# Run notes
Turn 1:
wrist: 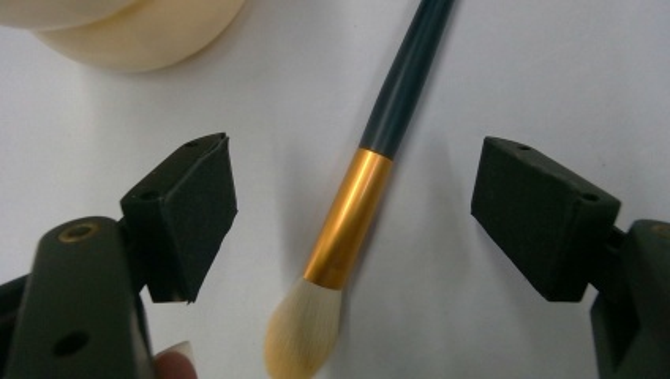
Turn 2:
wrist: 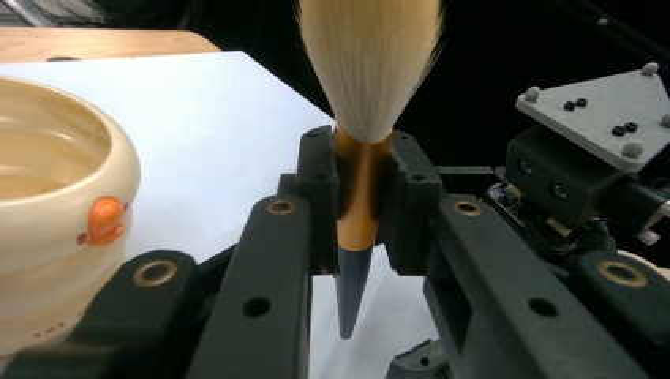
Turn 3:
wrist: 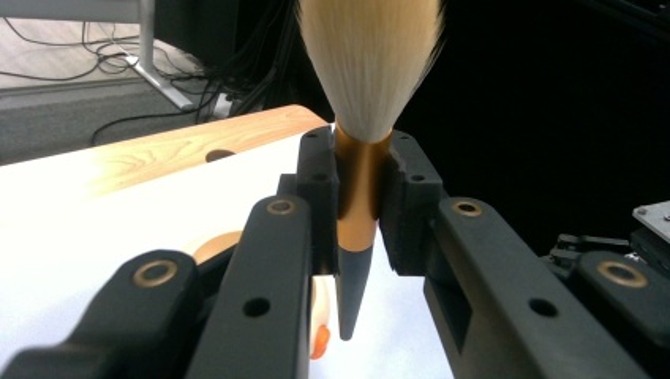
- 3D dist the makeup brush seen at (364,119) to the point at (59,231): 32 cm
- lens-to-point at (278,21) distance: 155 cm
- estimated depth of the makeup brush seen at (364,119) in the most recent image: 9 cm
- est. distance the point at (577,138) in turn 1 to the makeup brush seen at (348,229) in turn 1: 8 cm
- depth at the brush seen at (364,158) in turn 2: 10 cm
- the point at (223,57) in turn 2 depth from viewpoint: 52 cm
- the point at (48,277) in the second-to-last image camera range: 14 cm
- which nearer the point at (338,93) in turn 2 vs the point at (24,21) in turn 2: The point at (338,93) in turn 2
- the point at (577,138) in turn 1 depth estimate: 11 cm
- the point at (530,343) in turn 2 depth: 5 cm
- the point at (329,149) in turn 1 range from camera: 12 cm
